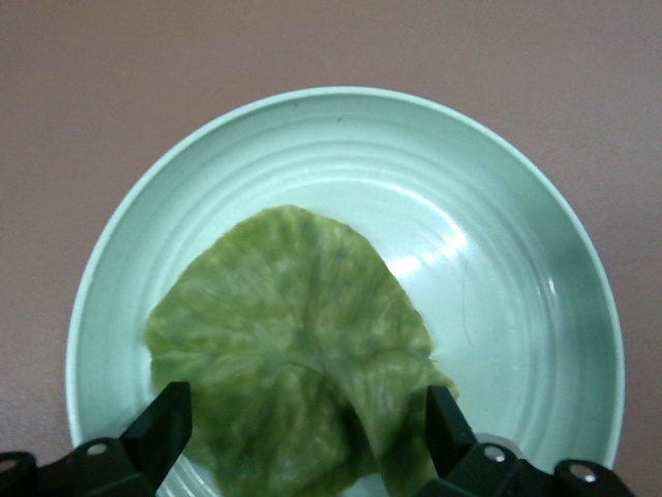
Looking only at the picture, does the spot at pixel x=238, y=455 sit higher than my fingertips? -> no
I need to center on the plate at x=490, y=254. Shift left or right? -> right
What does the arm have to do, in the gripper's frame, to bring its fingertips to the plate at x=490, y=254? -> 0.079 m right, then 0.061 m up, then 0.016 m forward
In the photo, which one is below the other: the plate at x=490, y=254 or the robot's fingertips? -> the robot's fingertips
